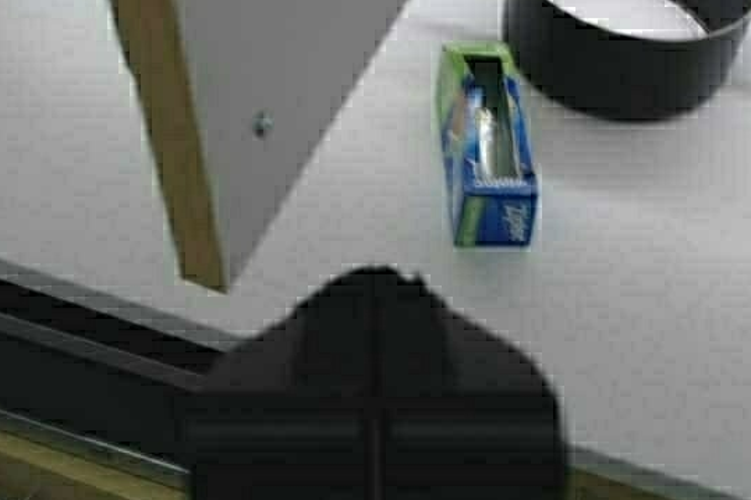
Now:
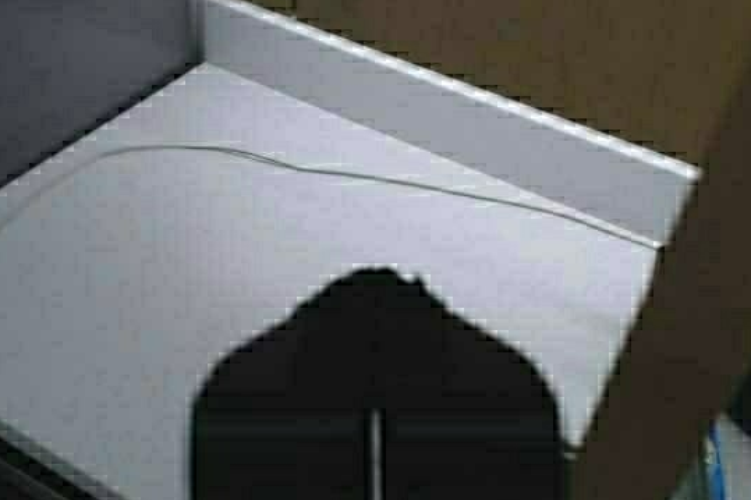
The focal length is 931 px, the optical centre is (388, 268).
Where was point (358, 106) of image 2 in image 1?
out of view
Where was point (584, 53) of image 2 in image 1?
out of view
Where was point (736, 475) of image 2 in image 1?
[541, 125]
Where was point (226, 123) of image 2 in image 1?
out of view
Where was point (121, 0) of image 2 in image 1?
out of view
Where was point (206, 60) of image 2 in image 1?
out of view
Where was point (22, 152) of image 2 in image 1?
out of view
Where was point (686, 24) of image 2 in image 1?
out of view
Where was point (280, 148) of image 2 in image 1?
out of view
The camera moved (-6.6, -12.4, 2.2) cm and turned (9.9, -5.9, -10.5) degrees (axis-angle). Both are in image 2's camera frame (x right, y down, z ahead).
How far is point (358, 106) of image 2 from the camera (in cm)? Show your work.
Same point in image 1: out of view, so can't triangulate
Depth by eye ~ 109.4 cm
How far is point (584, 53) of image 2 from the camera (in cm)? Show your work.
Same point in image 1: out of view, so can't triangulate
Depth by eye ~ 57.7 cm
